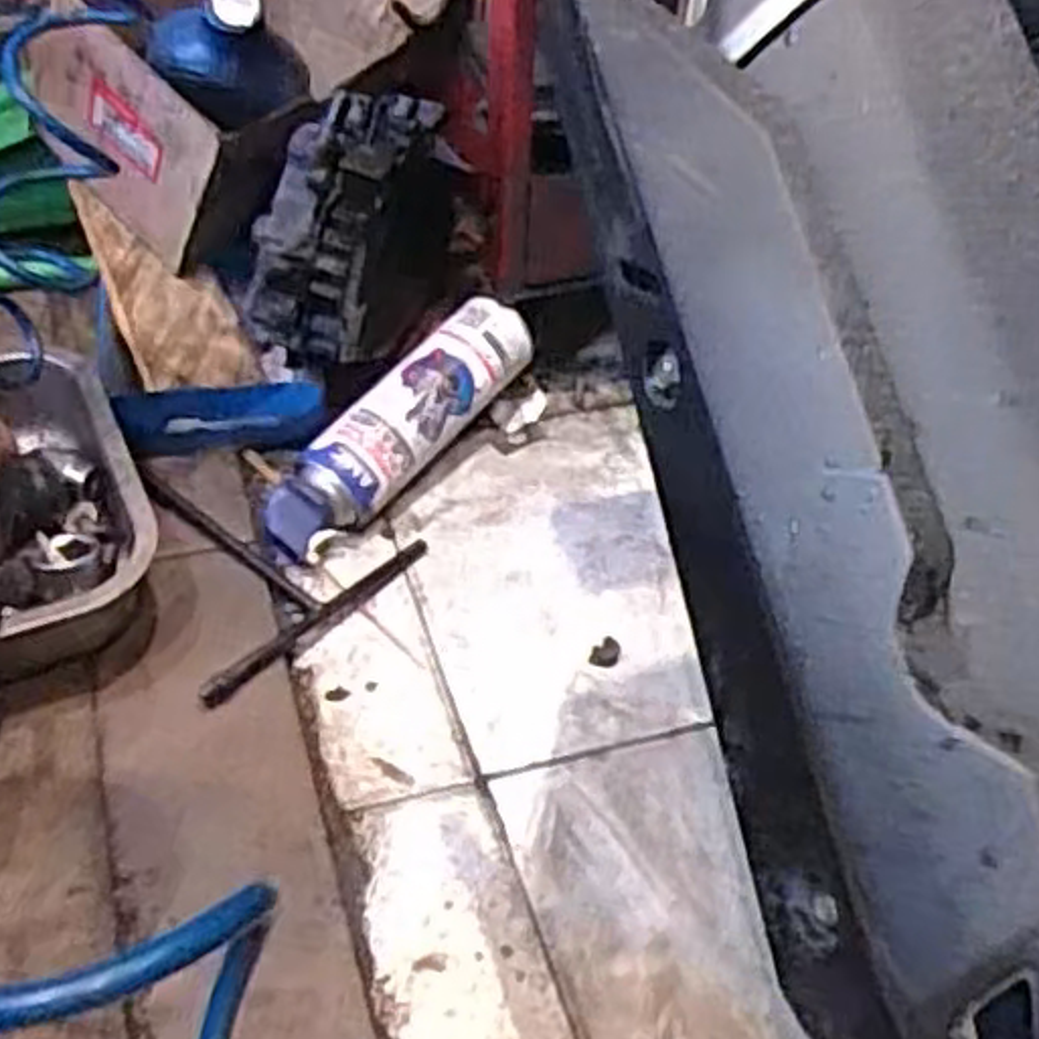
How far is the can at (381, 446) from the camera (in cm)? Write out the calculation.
Edges: (270, 549), (520, 316)
Real size parallel to the image plane ≈ 24.4 cm
Apparent size = sqrt((520 - 270)^2 + (549 - 316)^2) = 342 px
Focal length ≈ 1270 px
Depth = focal length * real size / apparent size = 1270 * 24.4 / 342 = 90.6 cm
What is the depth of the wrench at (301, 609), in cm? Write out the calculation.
Edges: (141, 469), (423, 556)
Real size parallel to the image plane ≈ 19.9 cm
Apparent size = sqrt((423 - 141)^2 + (556 - 469)^2) = 295 px
Depth = focal length * real size / apparent size = 1270 * 19.9 / 295 = 85.7 cm
